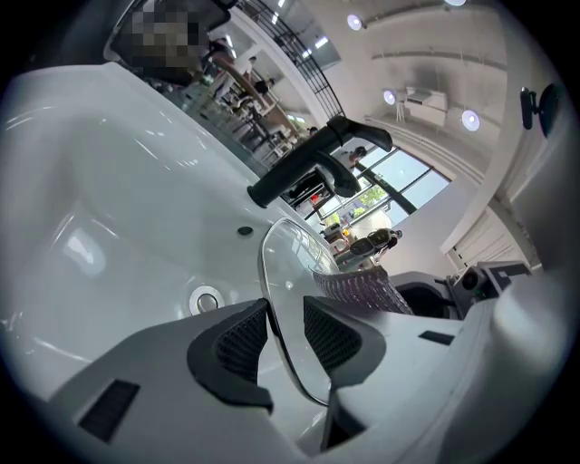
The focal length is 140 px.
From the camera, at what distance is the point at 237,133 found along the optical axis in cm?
235.9

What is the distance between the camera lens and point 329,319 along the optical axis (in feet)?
0.222

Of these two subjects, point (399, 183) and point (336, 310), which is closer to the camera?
point (336, 310)

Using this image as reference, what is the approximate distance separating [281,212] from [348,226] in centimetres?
415.6

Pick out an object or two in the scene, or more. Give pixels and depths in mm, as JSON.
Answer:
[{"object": "scrubber", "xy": [358, 289], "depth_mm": 74}]

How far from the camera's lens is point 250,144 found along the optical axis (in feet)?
8.569

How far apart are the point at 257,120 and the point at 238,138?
20.02 inches

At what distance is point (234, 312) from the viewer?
69mm

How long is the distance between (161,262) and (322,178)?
1952 millimetres

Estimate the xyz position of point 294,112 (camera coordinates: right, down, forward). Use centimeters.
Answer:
(27.7, -423.8, 417.9)

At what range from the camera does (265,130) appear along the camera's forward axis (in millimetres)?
2299

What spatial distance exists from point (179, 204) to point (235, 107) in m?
4.364

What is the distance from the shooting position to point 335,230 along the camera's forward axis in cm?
314.7

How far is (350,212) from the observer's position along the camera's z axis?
4141 mm

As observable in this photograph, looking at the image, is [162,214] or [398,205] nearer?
[162,214]

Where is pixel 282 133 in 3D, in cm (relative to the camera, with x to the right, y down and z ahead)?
(-11.1, -200.8, 259.4)

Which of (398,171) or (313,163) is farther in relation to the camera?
(398,171)

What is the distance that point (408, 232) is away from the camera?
271.3 centimetres
